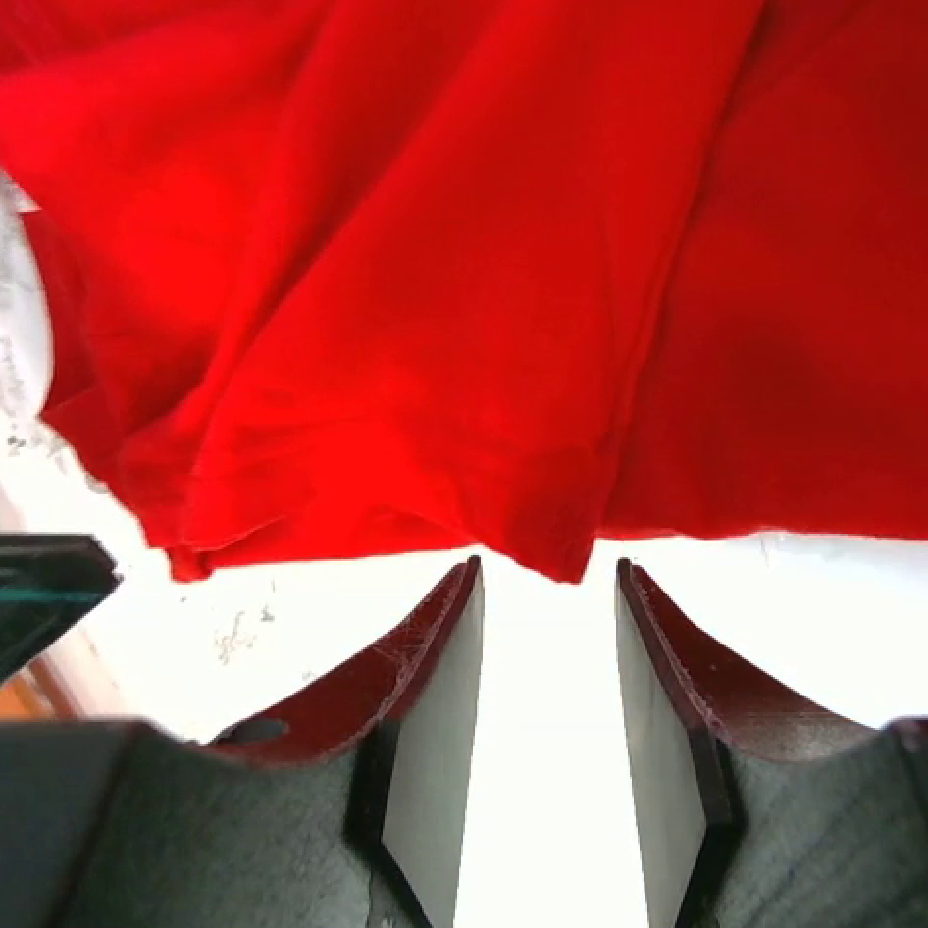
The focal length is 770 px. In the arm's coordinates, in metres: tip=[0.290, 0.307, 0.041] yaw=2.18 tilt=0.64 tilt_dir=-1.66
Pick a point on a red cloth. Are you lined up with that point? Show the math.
Red cloth: at (515, 275)
Spot straight below the gripper: (570, 556)
Offset right in the image ≈ -0.013 m
Offset up in the image ≈ 0.055 m
Image right, in the arm's axes = (cos(yaw), sin(yaw)) = (cos(2.18), sin(2.18)) = (-0.572, 0.820)
Image up, in the arm's axes = (-sin(yaw), cos(yaw)) = (-0.820, -0.572)
Move = offset right × image right + offset up × image up = -0.013 × (-0.572, 0.820) + 0.055 × (-0.820, -0.572) = (-0.038, -0.042) m
Goal = tip + move = (0.290, 0.307) + (-0.038, -0.042) = (0.252, 0.265) m
Length of the move = √((-0.038)² + (-0.042)²) = 0.057 m
Lined up (within 0.02 m)? 0.057 ≥ 0.02, so no
